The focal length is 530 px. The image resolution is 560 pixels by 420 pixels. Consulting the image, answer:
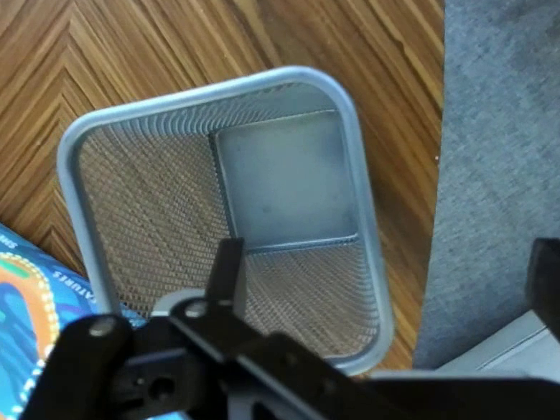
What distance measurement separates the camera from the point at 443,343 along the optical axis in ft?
2.611

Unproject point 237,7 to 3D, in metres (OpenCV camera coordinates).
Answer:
(-0.021, -0.099, 0.256)

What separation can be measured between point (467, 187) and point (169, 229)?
0.541 meters

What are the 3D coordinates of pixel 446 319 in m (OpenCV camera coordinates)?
(0.248, 0.163, 0.785)

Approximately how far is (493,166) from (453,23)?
0.650ft

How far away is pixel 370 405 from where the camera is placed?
0.256 feet

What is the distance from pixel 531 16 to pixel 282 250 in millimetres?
605

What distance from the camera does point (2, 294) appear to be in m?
0.277

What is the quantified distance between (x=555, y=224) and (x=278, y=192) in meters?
0.573

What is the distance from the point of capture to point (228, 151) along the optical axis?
10.90 inches

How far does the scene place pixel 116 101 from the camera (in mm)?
276

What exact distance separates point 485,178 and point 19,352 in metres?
0.609

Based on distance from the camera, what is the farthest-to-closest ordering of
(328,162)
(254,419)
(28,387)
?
(28,387), (328,162), (254,419)

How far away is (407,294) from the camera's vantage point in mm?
272

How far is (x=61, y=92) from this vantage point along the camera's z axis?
11.00 inches

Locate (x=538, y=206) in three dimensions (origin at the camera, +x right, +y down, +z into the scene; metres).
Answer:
(0.350, -0.005, 0.708)

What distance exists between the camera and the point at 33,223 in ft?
0.978

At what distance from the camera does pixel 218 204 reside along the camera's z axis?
0.284 meters

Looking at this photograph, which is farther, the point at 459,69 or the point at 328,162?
the point at 459,69

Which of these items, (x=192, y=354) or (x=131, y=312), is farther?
(x=131, y=312)

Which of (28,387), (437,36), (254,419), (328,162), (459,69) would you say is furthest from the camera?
(459,69)

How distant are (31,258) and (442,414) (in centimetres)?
25.4

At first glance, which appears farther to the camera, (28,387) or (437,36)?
(28,387)
